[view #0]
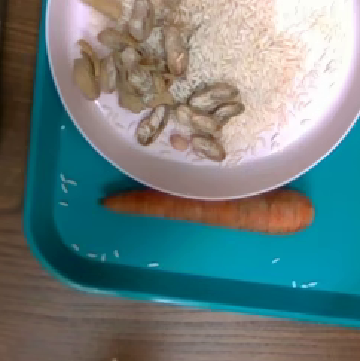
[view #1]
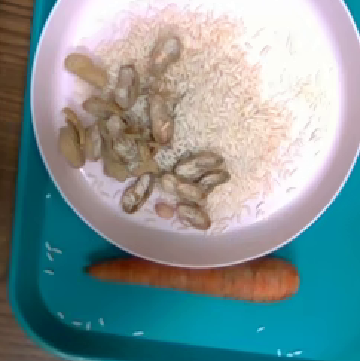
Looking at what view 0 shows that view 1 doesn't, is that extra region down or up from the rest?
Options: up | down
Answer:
down
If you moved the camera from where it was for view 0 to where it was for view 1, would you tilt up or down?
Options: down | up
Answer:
up
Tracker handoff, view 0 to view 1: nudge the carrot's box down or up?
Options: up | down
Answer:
down
